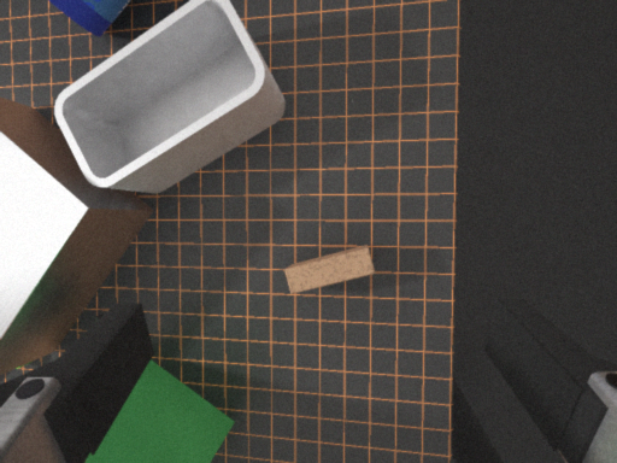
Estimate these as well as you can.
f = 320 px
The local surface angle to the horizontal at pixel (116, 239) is 90°.
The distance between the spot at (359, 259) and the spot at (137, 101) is 21.0 cm.
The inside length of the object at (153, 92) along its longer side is 12.8 cm.
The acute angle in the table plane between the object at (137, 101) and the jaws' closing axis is 28°.
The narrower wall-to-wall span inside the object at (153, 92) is 6.1 cm.
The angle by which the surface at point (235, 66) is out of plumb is 90°.
